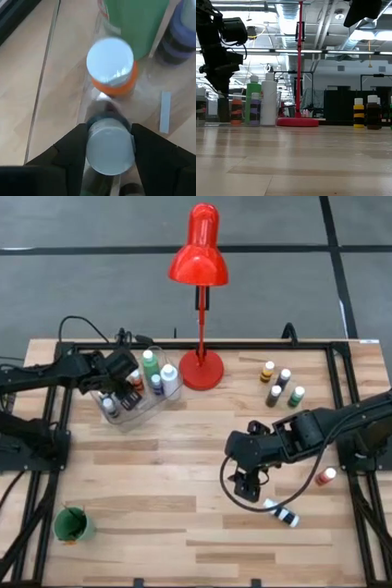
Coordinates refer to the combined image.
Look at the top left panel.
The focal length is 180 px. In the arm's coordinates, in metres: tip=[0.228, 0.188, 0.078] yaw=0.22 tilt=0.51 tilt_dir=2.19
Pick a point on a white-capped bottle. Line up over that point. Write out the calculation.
White-capped bottle: pixel (108, 148)
Where the gripper would land: (112, 130)
Error right in the image ~ 0.000 m
Error up in the image ~ -0.008 m
Image right, in the arm's axes = (cos(yaw), sin(yaw)) = (cos(0.22), sin(0.22)) = (0.976, 0.218)
Image up, in the arm's axes = (-sin(yaw), cos(yaw)) = (-0.218, 0.976)
Move = error right * image right + error up * image up = 0.000 * (0.976, 0.218) + (-0.008) * (-0.218, 0.976) = (0.002, -0.008) m
New position = tip + move = (0.228, 0.188) + (0.002, -0.008) = (0.230, 0.180) m
Distance to move = sqrt(0.002**2 + (-0.008)**2) = 0.008 m
Lined up before moving (within 0.02 m)? 0.008 < 0.02, so yes
